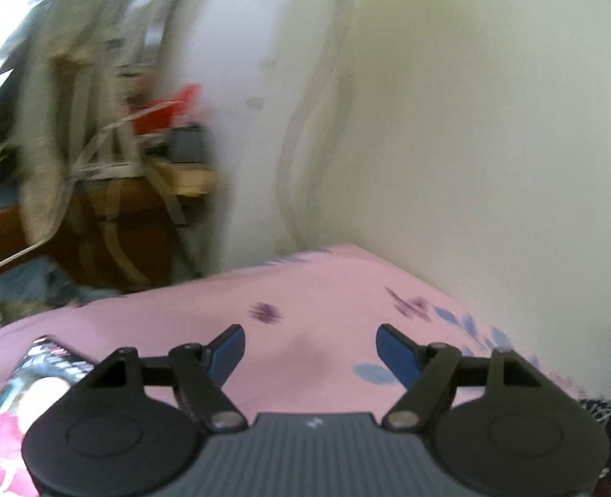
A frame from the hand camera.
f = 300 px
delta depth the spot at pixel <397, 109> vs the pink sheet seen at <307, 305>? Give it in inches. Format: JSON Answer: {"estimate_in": 7.0}
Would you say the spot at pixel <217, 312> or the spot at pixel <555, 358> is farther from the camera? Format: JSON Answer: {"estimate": "spot at pixel <555, 358>"}
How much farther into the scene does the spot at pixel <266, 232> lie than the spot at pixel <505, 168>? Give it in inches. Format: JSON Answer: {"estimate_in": 9.4}
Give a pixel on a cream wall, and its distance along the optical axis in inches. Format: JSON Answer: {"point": [487, 144], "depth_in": 14.5}
